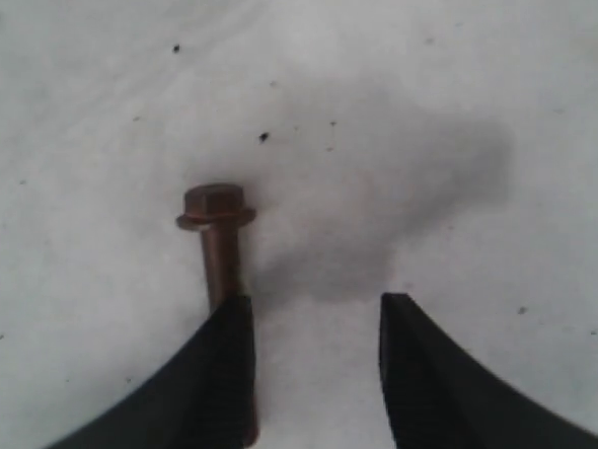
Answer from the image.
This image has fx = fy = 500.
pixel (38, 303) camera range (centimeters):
14.0
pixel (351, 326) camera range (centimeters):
15.1
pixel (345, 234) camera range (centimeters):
14.6
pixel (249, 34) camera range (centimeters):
13.4
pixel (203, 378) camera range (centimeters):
8.2
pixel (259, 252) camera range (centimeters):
14.4
